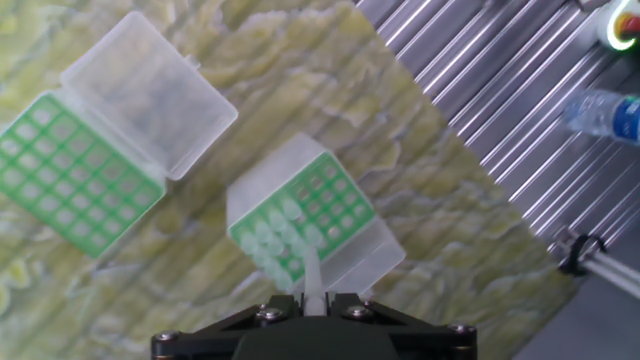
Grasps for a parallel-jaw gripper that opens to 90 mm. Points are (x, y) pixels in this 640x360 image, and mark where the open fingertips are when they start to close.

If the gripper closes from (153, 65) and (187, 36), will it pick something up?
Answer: Yes

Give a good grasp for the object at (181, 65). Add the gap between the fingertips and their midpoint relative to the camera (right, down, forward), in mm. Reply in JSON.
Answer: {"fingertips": [[162, 63], [180, 40]], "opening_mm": 31, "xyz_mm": [-163, -133, 487]}

